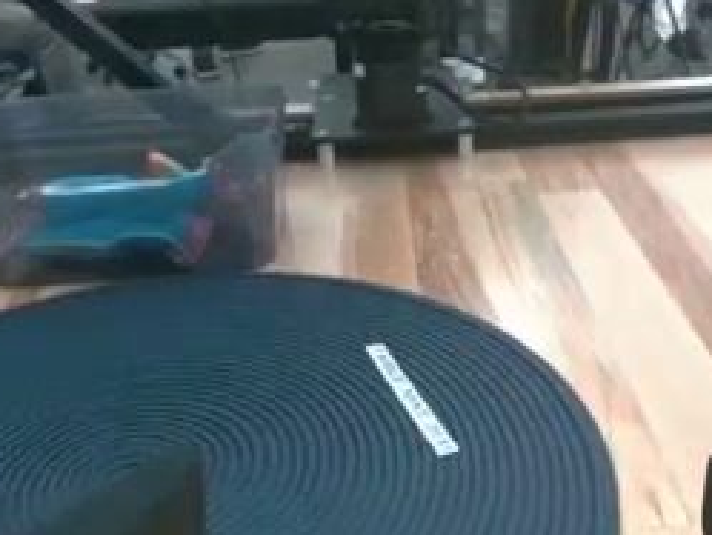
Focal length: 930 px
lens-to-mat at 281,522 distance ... 34 centimetres
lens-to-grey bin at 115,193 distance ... 53 centimetres
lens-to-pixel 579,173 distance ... 67 centimetres
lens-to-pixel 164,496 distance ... 9 centimetres
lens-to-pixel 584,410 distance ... 40 centimetres
